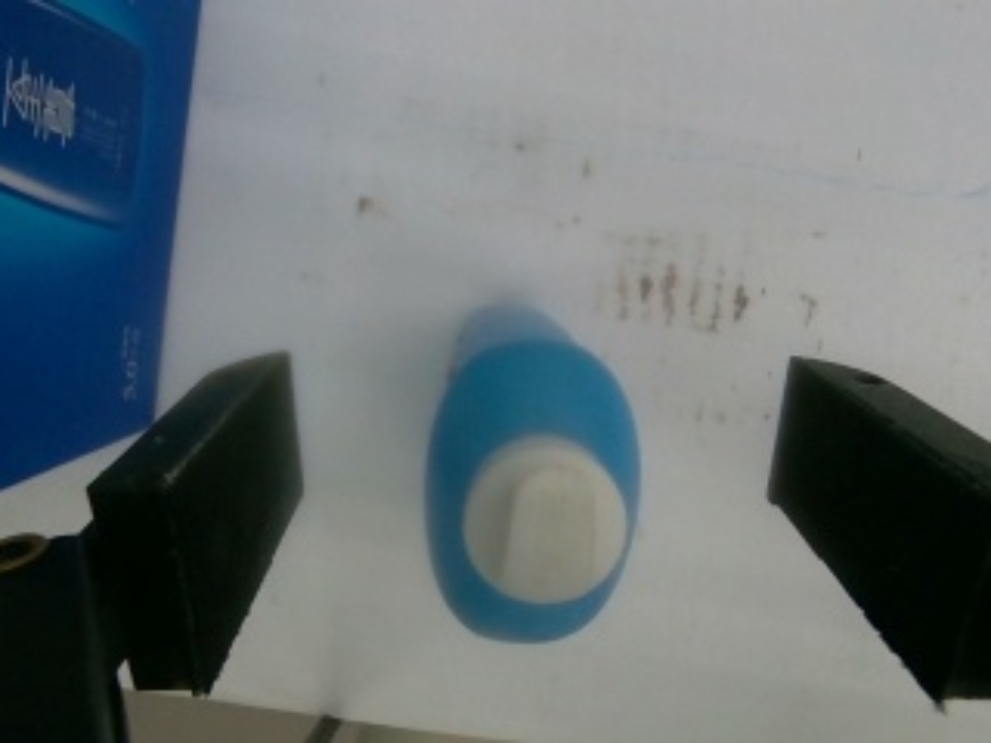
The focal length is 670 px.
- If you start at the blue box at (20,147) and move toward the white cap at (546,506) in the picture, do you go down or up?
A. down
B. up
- A
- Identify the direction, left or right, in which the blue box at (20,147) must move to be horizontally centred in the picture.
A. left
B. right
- B
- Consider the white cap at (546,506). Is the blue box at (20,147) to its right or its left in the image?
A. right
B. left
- B
